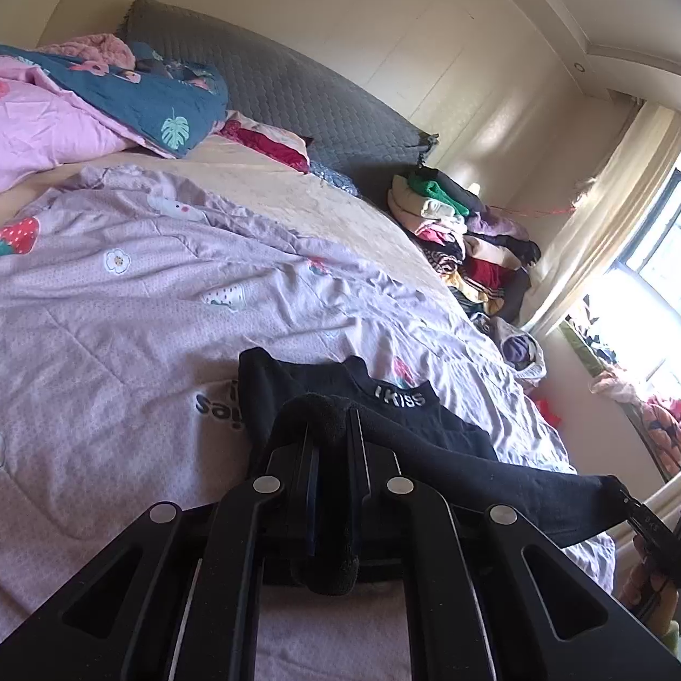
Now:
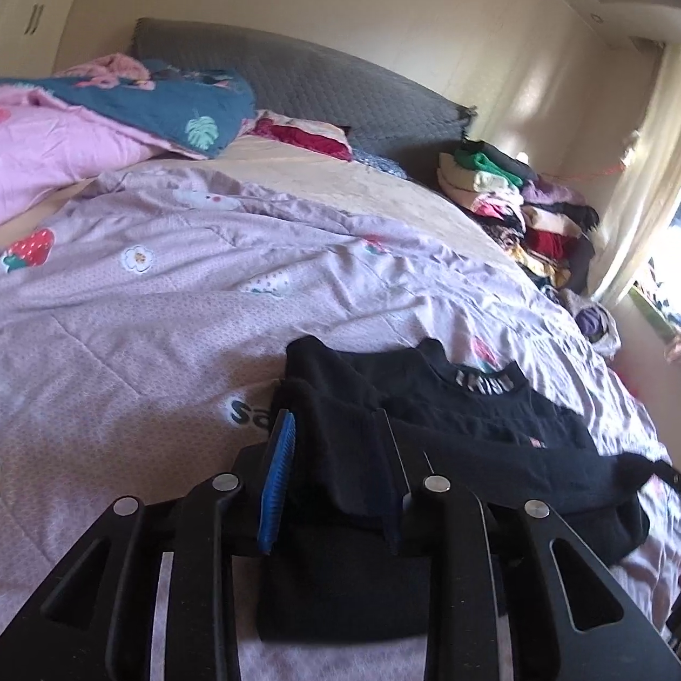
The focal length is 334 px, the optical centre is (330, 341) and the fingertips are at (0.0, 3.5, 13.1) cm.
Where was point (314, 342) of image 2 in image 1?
[262, 353]
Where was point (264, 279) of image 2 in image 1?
[222, 292]
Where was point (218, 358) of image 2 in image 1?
[184, 359]
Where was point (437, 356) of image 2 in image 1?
[360, 371]
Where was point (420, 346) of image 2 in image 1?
[346, 362]
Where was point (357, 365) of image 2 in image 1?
[293, 374]
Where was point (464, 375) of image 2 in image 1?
[382, 389]
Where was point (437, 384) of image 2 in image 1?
[358, 395]
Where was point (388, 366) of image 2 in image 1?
[317, 376]
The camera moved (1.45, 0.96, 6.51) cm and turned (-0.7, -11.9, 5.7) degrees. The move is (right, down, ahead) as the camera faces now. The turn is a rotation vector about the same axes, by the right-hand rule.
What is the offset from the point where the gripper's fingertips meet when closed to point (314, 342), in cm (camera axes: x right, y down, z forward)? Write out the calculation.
Same point in image 1: (262, 353)
Lens distortion: small
With the camera's turn undone = (262, 353) rotated by (0.7, 11.9, -5.7) degrees = (333, 352)
Parallax in x = 333 - 314 = 19 px
Pixels from centre = 333 - 330 = 3 px
Depth = (focal length * move right - pixels from centre * move ahead) / parallax = (334 * 1.45 - 3 * 6.51) / 19 = (484.3 - 19.53) / 19 = 464.77 / 19 = 24.5 cm
Right of the camera = (x - centre x) * depth / focal length = (314 - 330) * 24.5 / 334 = -1.2 cm
Down from the camera = (y - centre y) * depth / focal length = (342 - 341) * 24.5 / 334 = 0.1 cm
From the fingertips = (right, down, depth) - fingertips = (-1.2, 0.1, 24.5) - (0.0, 3.5, 13.1) = (-1.2, -3.4, 11.4) cm
Between the fingers? no
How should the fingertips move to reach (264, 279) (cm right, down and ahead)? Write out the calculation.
Same point in image 1: (222, 292)
Lens distortion: too large to triangulate
Estimated depth: about 34.3 cm
Right of the camera: about -7.0 cm
Down from the camera: about -6.5 cm
From the fingertips = (right, down, depth) - fingertips = (-7.0, -6.5, 34.3) - (0.0, 3.5, 13.1) = (-7.0, -10.0, 21.2) cm
Between the fingers? no
